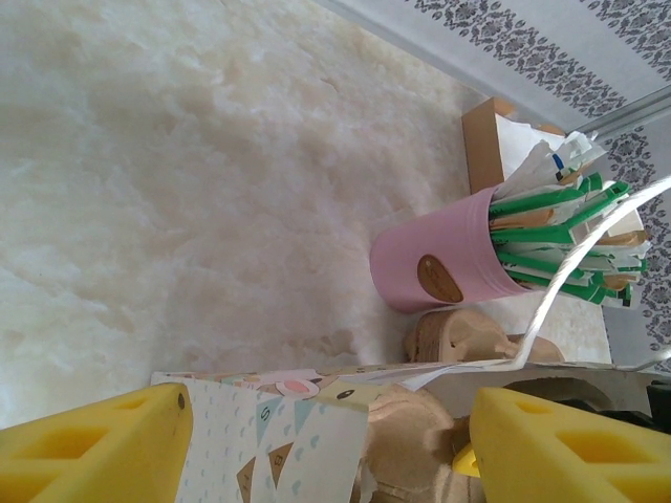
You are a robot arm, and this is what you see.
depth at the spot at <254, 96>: 44 centimeters
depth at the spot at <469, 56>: 67 centimeters
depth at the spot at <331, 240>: 45 centimeters
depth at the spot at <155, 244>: 34 centimeters
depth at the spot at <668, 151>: 76 centimeters
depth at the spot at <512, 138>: 62 centimeters
